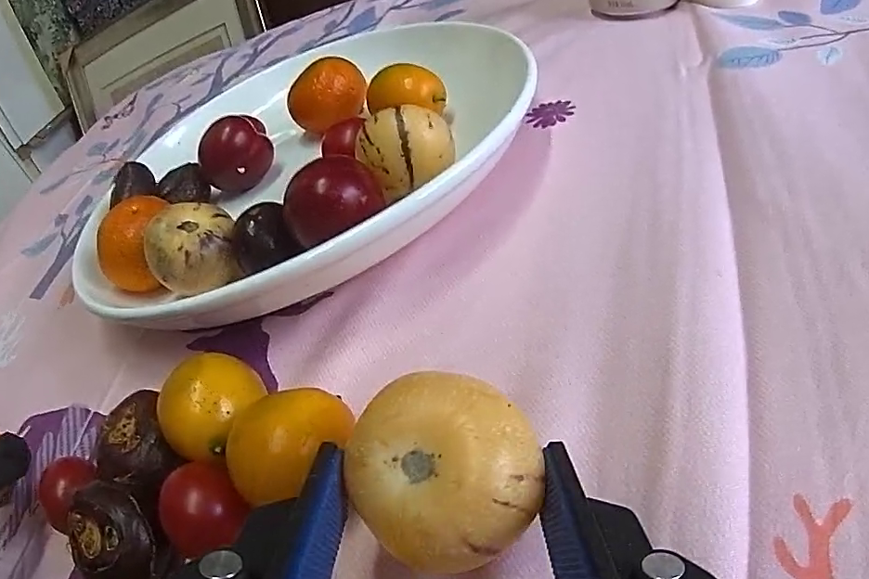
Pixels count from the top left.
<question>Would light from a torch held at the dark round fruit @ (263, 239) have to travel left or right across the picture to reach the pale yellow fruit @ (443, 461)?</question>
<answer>right</answer>
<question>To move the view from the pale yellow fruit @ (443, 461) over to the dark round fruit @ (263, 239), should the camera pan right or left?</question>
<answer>left</answer>
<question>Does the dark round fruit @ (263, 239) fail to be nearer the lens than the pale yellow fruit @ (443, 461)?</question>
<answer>yes</answer>
